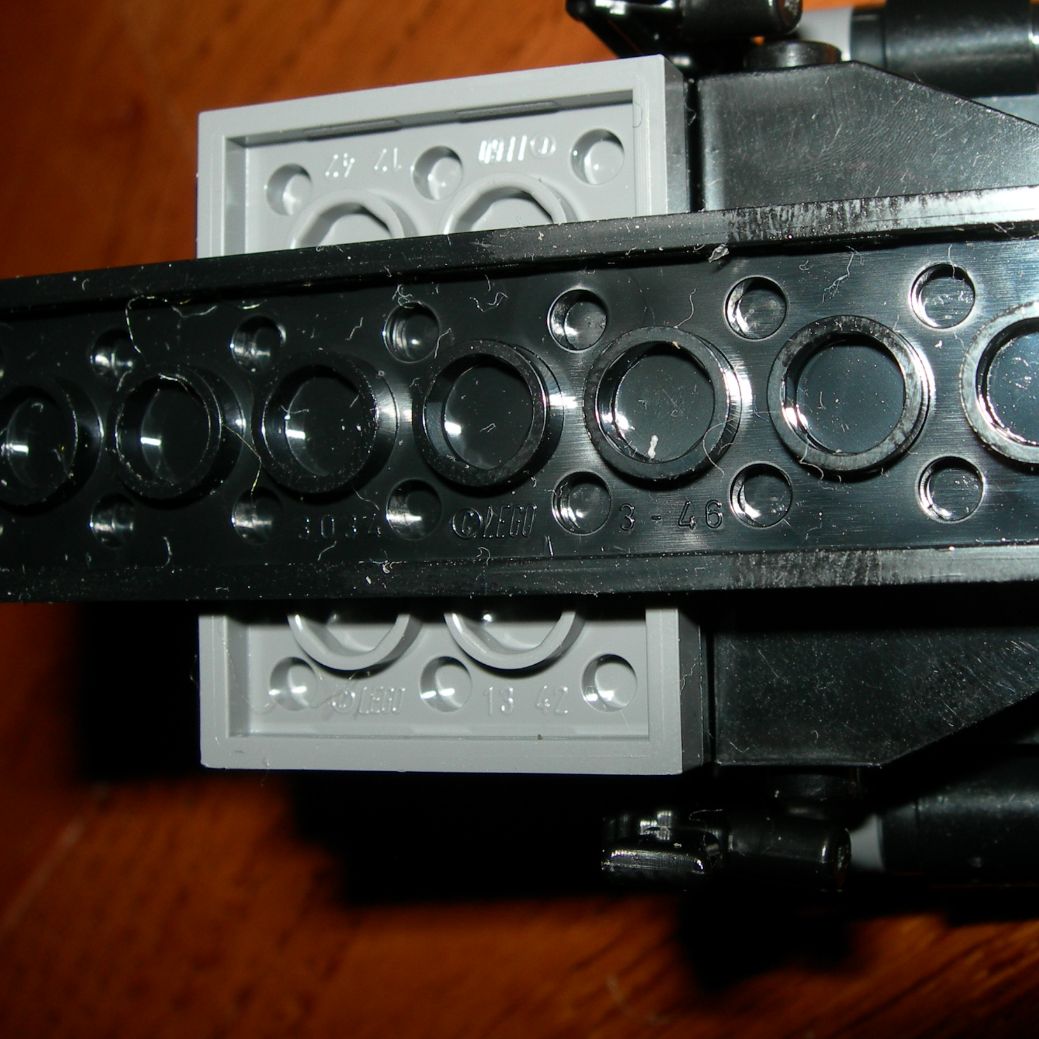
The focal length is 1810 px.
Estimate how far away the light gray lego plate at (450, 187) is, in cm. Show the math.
Opposite edges: (459, 76), (459, 770)
Physical size: about 3.3 cm
Apparent size = 770 - 76 = 694 px
Depth = focal length * physical size / apparent size = 1810 * 3.3 / 694 = 8.6 cm
